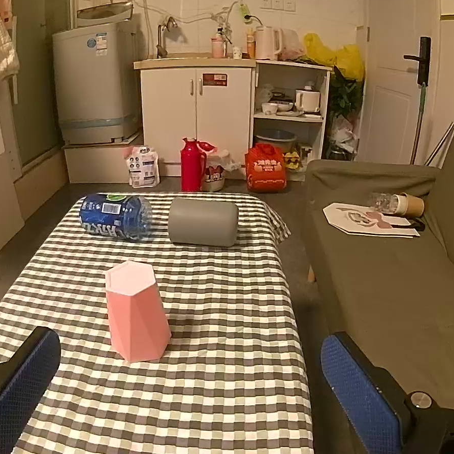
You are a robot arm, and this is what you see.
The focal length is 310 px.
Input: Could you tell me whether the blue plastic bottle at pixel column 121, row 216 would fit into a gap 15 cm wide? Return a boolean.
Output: True
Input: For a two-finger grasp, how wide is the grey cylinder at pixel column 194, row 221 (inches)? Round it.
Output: 3 in
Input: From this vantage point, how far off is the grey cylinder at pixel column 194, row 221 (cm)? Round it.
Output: 47 cm
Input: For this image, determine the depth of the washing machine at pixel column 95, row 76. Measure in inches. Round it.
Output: 66 in
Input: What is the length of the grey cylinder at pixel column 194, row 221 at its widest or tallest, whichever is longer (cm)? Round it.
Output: 10 cm
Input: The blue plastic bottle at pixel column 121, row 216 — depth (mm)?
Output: 482 mm
